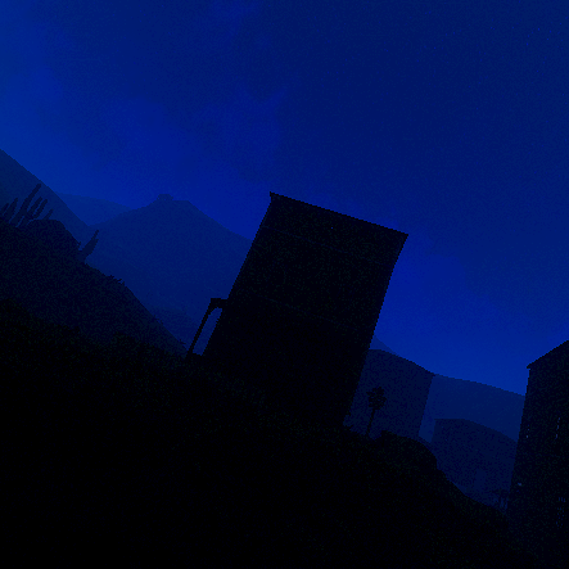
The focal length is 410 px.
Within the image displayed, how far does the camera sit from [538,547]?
21006 mm

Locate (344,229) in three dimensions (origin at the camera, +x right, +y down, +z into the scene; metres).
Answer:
(3.55, -3.25, 23.60)

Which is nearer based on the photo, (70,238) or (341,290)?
(341,290)

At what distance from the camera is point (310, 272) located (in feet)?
75.7

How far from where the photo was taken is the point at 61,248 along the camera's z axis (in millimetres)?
38971

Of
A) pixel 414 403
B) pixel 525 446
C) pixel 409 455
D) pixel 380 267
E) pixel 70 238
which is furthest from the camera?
pixel 414 403

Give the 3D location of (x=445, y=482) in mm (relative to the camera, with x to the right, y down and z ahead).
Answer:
(7651, 9320, 19861)

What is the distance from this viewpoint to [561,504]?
62.3 feet

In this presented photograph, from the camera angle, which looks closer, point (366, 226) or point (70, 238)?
point (366, 226)

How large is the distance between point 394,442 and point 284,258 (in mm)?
11066

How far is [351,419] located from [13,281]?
3449cm

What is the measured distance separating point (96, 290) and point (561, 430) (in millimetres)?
34627

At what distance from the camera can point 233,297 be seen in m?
23.1

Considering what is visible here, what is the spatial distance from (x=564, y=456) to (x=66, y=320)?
31787 millimetres

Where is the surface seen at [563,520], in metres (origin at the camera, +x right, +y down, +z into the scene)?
(12.40, 10.45, 18.38)

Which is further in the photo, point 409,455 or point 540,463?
point 540,463

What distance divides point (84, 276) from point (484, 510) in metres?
33.5

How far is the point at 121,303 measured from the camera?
37523mm

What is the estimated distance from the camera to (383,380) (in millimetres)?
47692

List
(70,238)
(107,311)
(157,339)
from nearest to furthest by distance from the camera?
(107,311) < (157,339) < (70,238)

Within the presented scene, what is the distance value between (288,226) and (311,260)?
98.9 inches

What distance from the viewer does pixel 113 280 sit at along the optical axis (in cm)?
4128

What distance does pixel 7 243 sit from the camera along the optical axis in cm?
3013
